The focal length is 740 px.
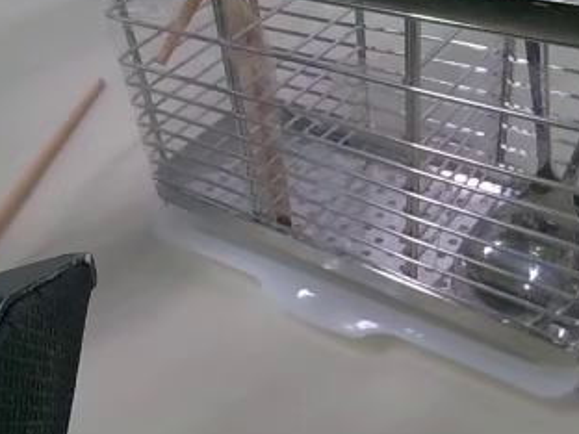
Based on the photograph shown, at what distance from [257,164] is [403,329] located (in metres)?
0.087

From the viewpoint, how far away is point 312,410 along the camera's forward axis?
10.37 inches

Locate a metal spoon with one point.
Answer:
(529, 230)

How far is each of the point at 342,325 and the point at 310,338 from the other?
0.53 inches

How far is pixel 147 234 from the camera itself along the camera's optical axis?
0.349 m

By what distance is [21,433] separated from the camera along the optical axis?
7.1 cm

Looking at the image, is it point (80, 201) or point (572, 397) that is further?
point (80, 201)

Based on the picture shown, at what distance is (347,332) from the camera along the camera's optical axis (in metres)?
0.285

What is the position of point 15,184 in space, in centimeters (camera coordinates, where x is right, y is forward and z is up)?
(-15.0, 39.2, 1.8)

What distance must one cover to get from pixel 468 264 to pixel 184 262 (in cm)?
13.0

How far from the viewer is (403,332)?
28.0 centimetres

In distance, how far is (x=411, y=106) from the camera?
0.219 m

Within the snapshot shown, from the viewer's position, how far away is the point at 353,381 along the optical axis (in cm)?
27.1

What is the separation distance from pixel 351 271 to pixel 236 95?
3.18 inches

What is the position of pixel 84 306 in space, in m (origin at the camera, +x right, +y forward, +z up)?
(-0.028, 0.097, -0.012)

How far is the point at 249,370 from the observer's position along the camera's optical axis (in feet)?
0.919
